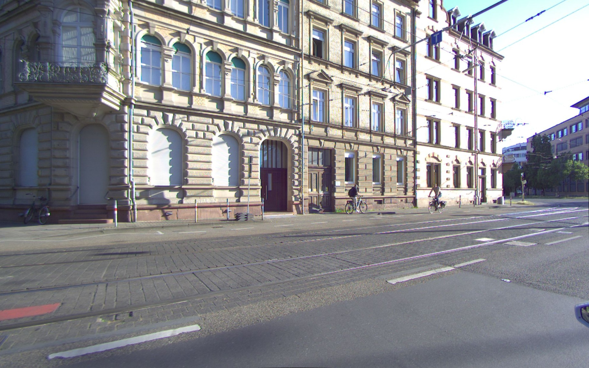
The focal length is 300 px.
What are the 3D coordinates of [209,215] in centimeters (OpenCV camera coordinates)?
(-422, 135, 1468)

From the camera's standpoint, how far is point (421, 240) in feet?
28.6

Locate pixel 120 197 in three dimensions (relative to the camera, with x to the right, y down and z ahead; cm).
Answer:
(-739, 44, 1263)

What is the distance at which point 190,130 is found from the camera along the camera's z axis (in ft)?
46.7

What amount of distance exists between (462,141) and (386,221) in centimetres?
1939

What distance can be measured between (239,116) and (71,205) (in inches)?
326

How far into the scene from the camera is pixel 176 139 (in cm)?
1417

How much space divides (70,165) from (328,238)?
11234 mm

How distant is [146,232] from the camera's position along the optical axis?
1029cm

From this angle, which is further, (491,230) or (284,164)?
(284,164)

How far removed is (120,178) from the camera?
41.3ft

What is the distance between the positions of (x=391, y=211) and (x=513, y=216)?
659 cm

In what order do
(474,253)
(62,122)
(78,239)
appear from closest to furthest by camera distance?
(474,253) → (78,239) → (62,122)

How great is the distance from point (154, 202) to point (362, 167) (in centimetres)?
1334

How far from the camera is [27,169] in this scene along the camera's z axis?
13766 millimetres

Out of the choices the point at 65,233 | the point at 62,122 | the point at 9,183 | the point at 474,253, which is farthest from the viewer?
the point at 9,183

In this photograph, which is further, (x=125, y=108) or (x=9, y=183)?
(x=9, y=183)

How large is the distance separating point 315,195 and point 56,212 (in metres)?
12.8

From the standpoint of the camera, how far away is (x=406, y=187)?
23476 mm

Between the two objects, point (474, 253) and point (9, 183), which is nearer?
point (474, 253)

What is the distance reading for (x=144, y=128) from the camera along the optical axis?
1316cm

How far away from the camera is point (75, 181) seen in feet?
42.2

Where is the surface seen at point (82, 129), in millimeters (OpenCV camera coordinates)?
(-9166, -2335, 12916)
